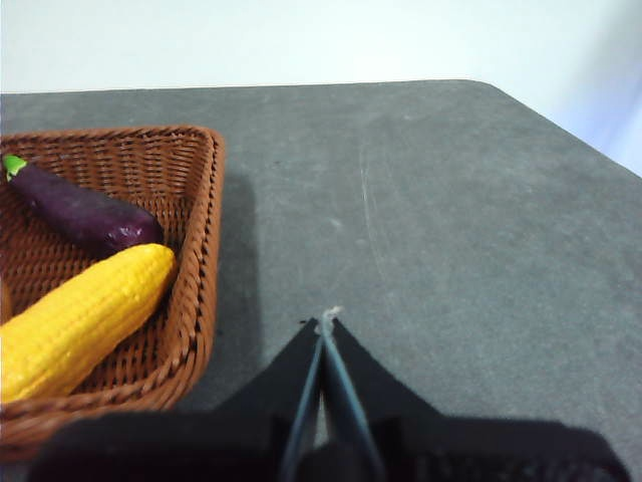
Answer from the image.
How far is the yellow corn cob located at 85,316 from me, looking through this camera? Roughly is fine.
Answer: Looks like 22 cm.
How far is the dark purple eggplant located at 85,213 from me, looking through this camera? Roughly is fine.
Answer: Looks like 30 cm.
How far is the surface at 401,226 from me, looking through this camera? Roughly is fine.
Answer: Looks like 39 cm.
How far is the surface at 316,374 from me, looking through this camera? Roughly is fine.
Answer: Looks like 10 cm.
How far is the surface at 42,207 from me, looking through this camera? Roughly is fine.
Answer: Looks like 31 cm.
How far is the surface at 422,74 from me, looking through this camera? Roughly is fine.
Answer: Looks like 74 cm.
